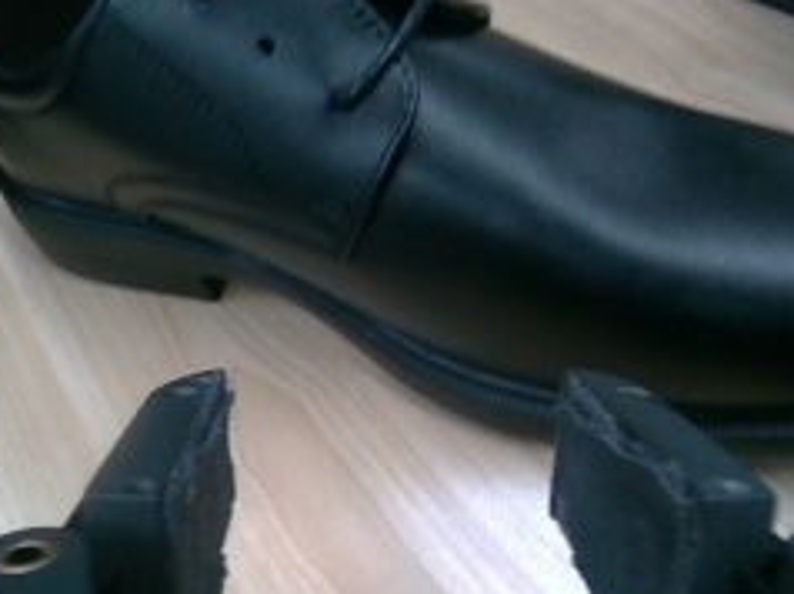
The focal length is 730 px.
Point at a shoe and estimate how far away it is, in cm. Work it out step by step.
Position in the image: (308, 141)
Edges: (405, 373), (520, 46)
Apparent span = √((520 - 405)² + (373 - 46)²) = 347 px
Real span ≈ 8.3 cm
Depth = focal length · real span / apparent span = 730 · 8.3 / 347 = 17.5 cm
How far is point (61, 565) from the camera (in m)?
0.07
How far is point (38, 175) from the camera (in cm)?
21.0
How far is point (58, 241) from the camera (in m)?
0.23
